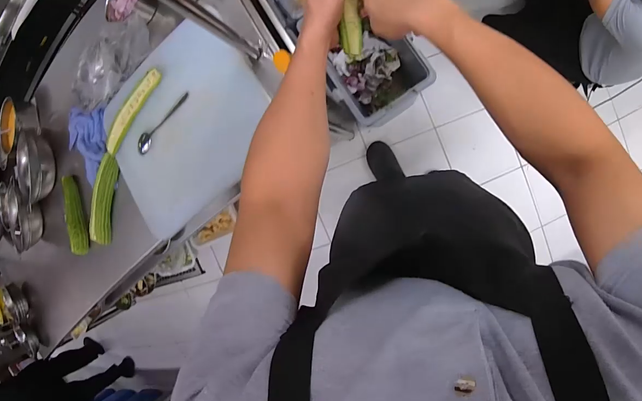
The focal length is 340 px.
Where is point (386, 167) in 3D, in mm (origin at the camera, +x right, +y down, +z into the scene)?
(268, -137, 1350)

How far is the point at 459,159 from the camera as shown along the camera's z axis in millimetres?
1310

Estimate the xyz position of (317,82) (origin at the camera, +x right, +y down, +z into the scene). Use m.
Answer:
(-0.007, -0.141, 0.390)

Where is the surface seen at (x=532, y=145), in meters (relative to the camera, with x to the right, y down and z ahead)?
(0.186, -0.045, 0.251)

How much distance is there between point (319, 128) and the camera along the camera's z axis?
14.80 inches

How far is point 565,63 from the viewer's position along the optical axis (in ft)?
4.059

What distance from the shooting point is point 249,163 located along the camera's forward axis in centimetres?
35.5

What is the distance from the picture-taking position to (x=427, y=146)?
53.27 inches

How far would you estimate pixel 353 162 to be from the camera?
1.382 m

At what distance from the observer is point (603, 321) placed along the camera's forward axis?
0.135m

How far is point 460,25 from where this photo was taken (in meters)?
0.265

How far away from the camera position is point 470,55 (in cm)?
26.6

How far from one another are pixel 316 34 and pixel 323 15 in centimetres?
2.7
